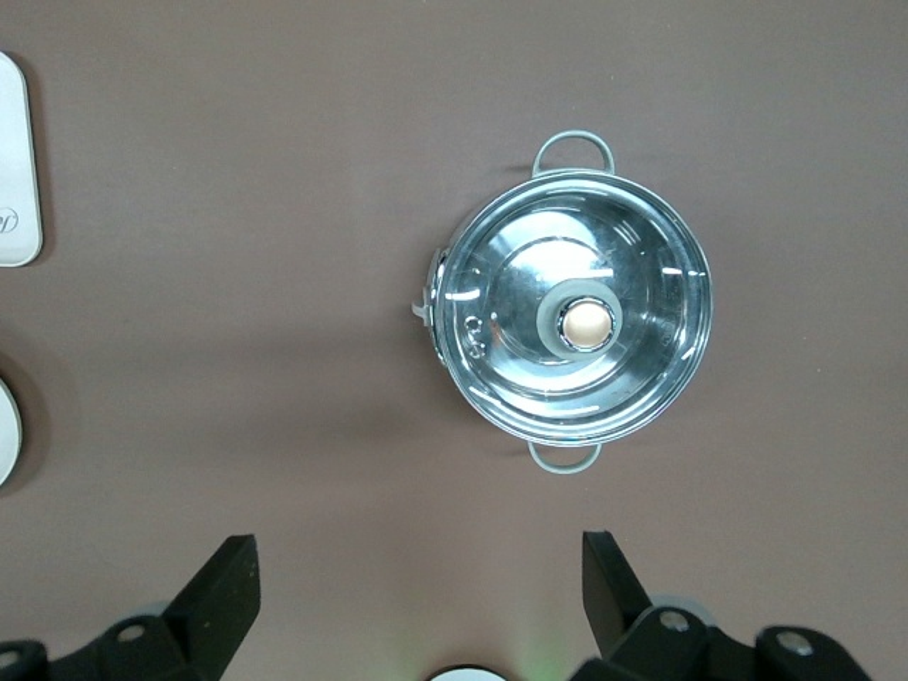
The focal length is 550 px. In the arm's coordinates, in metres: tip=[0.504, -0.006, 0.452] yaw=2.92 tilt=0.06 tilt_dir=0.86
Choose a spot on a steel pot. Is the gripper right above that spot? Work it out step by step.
Steel pot: at (571, 325)
Going straight down, the gripper lands at: (451, 345)
Gap right in the image ≈ 0.095 m
Gap up in the image ≈ 0.027 m
Image right, in the arm's axes = (cos(yaw), sin(yaw)) = (cos(2.92), sin(2.92)) = (-0.976, 0.220)
Image up, in the arm's axes = (-sin(yaw), cos(yaw)) = (-0.220, -0.976)
Move = gap right · image right + gap up · image up = 0.095 · (-0.976, 0.220) + 0.027 · (-0.220, -0.976) = (-0.099, -0.005) m
Goal = tip + move = (0.504, -0.006) + (-0.099, -0.005) = (0.405, -0.011) m
Length of the move = √((-0.099)² + (-0.005)²) = 0.099 m
Lined up (within 0.02 m)? 0.099 ≥ 0.02, so no
